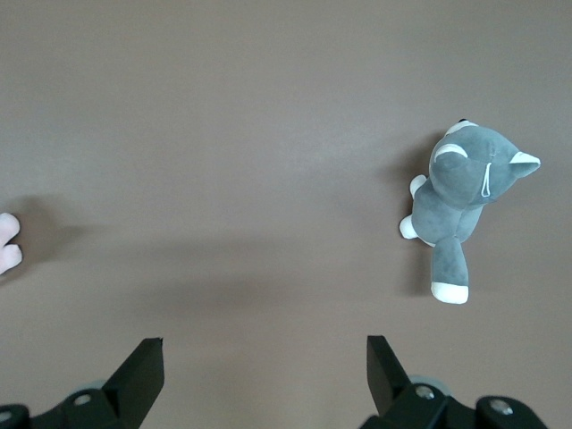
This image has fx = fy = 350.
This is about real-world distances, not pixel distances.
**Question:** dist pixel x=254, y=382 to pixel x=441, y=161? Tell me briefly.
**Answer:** 49.9 cm

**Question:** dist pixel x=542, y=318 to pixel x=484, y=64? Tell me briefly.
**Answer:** 46.9 cm

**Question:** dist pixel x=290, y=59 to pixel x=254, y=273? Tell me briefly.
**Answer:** 37.5 cm

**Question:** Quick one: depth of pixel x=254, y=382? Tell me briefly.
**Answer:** About 63.7 cm.

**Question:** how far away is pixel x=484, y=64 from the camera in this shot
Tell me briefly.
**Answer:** Roughly 58.9 cm from the viewpoint.

